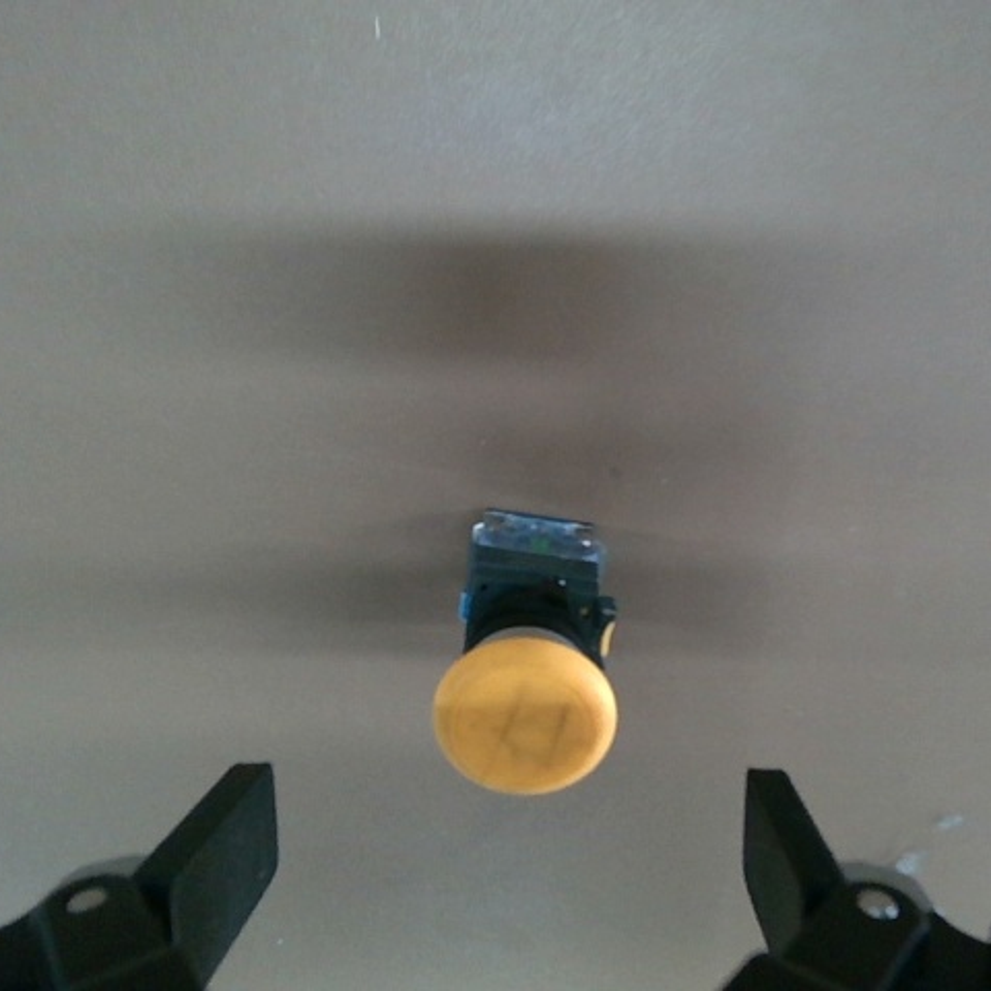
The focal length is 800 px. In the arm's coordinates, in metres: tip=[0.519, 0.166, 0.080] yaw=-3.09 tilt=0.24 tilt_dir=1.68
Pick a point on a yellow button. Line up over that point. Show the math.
Yellow button: pixel (521, 707)
Going straight down, the gripper lands at: (519, 770)
Gap right in the picture ≈ 0.001 m
Gap up in the picture ≈ 0.016 m
Picture right, in the arm's axes = (cos(yaw), sin(yaw)) = (cos(-3.09), sin(-3.09)) = (-0.999, -0.052)
Picture up, in the arm's axes = (-sin(yaw), cos(yaw)) = (0.052, -0.999)
Move = gap right · picture right + gap up · picture up = 0.001 · (-0.999, -0.052) + 0.016 · (0.052, -0.999) = (0.000, -0.016) m
Target = tip + move = (0.519, 0.166) + (0.000, -0.016) = (0.519, 0.150) m
Length of the move = √(0.000² + (-0.016)²) = 0.016 m
Lined up already (within 0.02 m)? 0.016 < 0.02, so yes
